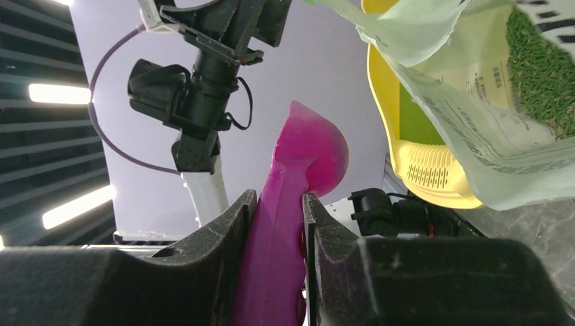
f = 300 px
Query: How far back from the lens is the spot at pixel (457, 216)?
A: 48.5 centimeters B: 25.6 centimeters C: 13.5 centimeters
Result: A
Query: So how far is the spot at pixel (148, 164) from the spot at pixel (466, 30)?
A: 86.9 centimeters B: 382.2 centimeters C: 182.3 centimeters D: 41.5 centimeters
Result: A
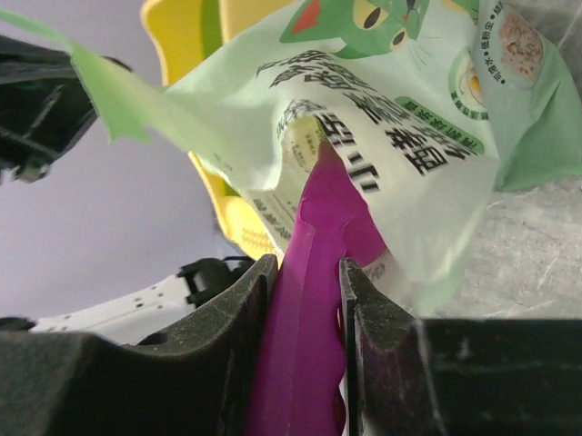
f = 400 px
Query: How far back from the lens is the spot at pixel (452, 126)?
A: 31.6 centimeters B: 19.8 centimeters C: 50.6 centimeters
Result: B
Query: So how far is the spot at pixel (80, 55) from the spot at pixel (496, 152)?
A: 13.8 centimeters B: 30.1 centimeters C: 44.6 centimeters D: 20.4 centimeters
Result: D
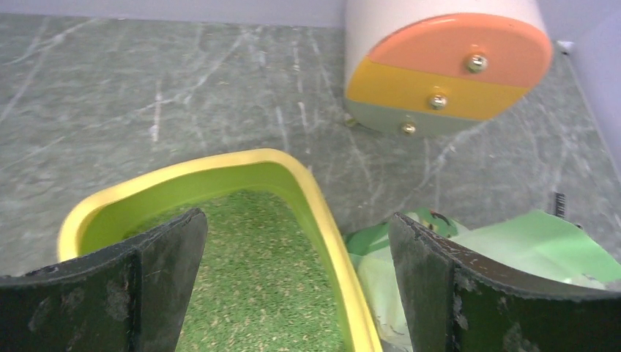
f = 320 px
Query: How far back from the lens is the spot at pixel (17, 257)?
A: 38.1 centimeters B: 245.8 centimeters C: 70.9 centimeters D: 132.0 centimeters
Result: A
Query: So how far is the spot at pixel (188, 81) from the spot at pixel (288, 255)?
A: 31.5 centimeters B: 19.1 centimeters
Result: A
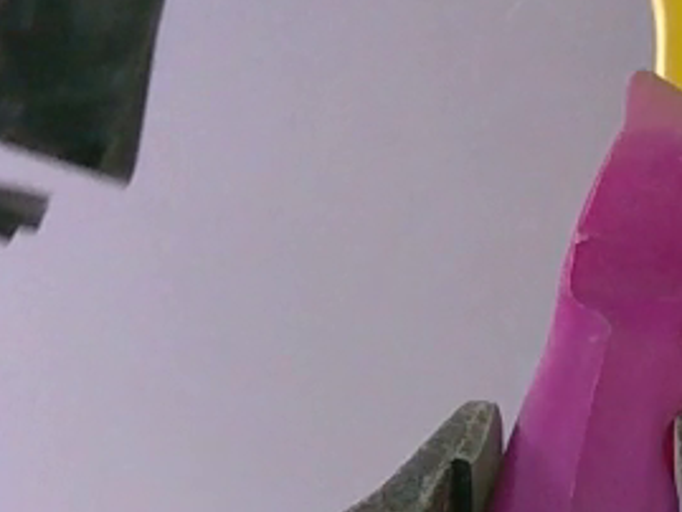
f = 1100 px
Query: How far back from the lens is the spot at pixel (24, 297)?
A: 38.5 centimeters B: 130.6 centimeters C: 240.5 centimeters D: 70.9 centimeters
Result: D
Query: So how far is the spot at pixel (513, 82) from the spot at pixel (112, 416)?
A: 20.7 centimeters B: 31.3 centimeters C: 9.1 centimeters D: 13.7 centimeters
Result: B
